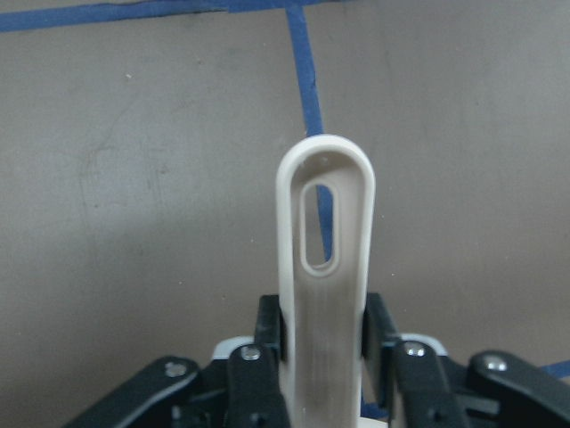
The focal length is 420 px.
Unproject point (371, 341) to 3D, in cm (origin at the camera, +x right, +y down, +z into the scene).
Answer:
(2.6, 4.1, 13.3)

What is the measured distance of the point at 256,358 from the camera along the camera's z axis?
107 millimetres

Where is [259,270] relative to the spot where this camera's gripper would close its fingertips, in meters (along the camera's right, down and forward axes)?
(-0.029, -0.007, 0.073)

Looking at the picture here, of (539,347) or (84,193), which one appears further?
(539,347)

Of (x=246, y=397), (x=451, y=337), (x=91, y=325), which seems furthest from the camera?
(x=451, y=337)

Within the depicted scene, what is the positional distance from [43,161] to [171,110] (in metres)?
0.072

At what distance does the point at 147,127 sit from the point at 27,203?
0.074 m

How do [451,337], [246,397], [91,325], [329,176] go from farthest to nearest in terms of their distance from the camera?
[451,337], [91,325], [329,176], [246,397]

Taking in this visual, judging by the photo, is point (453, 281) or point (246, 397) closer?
point (246, 397)

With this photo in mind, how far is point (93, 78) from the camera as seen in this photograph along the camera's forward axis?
0.223 meters

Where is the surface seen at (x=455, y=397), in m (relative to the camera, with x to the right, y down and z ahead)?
(0.032, 0.036, 0.082)

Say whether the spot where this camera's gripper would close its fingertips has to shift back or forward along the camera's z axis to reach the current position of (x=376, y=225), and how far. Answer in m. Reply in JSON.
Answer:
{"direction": "forward", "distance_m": 0.081}

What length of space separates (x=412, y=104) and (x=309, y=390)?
16.8 cm

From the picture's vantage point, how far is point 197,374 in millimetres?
106

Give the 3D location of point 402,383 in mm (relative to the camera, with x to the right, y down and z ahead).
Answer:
(26, 40, 97)

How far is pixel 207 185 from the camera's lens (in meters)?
0.229

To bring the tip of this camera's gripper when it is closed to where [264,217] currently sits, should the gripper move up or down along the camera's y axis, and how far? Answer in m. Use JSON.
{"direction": "up", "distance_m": 0.036}

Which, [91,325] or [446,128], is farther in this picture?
[446,128]

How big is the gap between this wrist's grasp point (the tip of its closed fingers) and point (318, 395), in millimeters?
33

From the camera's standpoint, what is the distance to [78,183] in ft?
0.726

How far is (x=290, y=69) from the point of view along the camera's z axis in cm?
23.6

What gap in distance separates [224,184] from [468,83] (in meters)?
0.157

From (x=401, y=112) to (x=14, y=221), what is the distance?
8.65 inches

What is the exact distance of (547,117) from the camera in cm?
25.5

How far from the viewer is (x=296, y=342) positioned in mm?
157

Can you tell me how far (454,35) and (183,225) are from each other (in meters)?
0.194

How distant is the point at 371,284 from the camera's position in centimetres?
23.9
